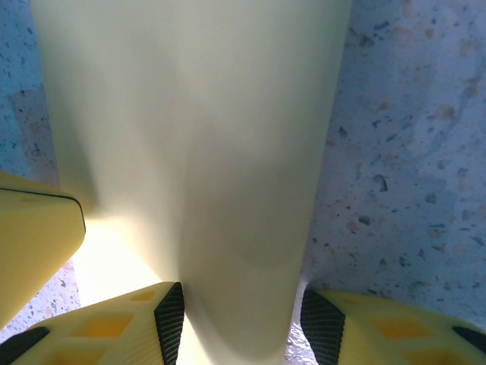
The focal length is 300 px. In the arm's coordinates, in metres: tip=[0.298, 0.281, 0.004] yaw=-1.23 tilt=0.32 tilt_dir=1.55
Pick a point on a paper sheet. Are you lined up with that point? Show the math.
Paper sheet: pixel (190, 114)
Where the gripper would land: (248, 296)
Gap right in the image ≈ -0.014 m
Gap up in the image ≈ 0.055 m
Image right, in the arm's axes = (cos(yaw), sin(yaw)) = (cos(-1.23), sin(-1.23)) = (0.334, -0.942)
Image up, in the arm's axes = (-sin(yaw), cos(yaw)) = (0.942, 0.334)
Move = gap right * image right + gap up * image up = -0.014 * (0.334, -0.942) + 0.055 * (0.942, 0.334) = (0.047, 0.032) m
Goal = tip + move = (0.298, 0.281) + (0.047, 0.032) = (0.345, 0.313) m
Length of the move = sqrt(0.047^2 + 0.032^2) = 0.057 m
Lined up (within 0.02 m)? 0.057 >= 0.02, so no
